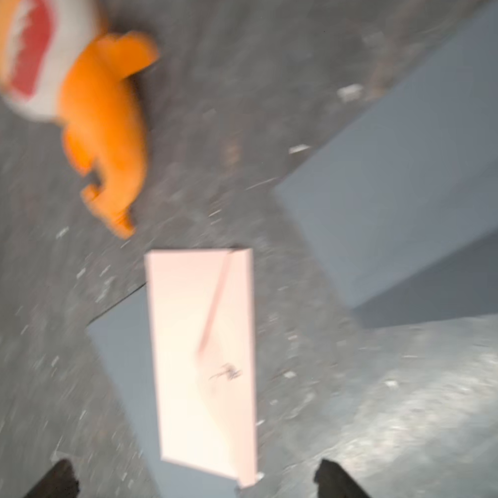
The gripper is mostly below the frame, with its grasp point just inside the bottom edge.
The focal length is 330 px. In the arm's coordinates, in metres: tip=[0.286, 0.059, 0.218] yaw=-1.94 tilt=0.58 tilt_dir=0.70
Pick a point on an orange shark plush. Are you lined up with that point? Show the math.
Orange shark plush: pixel (61, 66)
Going straight down, the gripper lands at: (331, 305)
Offset right in the picture ≈ -0.204 m
Offset up in the picture ≈ 0.176 m
Picture right, in the arm's axes = (cos(yaw), sin(yaw)) = (cos(-1.94), sin(-1.94)) = (-0.361, -0.933)
Picture up, in the arm's axes = (-sin(yaw), cos(yaw)) = (0.933, -0.361)
Move = offset right · picture right + offset up · picture up = -0.204 · (-0.361, -0.933) + 0.176 · (0.933, -0.361) = (0.238, 0.127) m
Target = tip + move = (0.286, 0.059) + (0.238, 0.127) = (0.524, 0.186) m
Distance to move = √(0.238² + 0.127²) = 0.270 m
Lined up (within 0.02 m)? 0.270 ≥ 0.02, so no
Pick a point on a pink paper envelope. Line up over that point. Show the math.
Pink paper envelope: pixel (200, 280)
Going straight down, the gripper lands at: (331, 305)
Offset right in the picture ≈ -0.121 m
Offset up in the picture ≈ 0.008 m
Picture right, in the arm's axes = (cos(yaw), sin(yaw)) = (cos(-1.94), sin(-1.94)) = (-0.361, -0.933)
Picture up, in the arm's axes = (-sin(yaw), cos(yaw)) = (0.933, -0.361)
Move = offset right · picture right + offset up · picture up = -0.121 · (-0.361, -0.933) + 0.008 · (0.933, -0.361) = (0.051, 0.110) m
Target = tip + move = (0.286, 0.059) + (0.051, 0.110) = (0.337, 0.169) m
Distance to move = √(0.051² + 0.110²) = 0.121 m
Lined up before the move (within 0.02 m)? 0.121 ≥ 0.02, so no
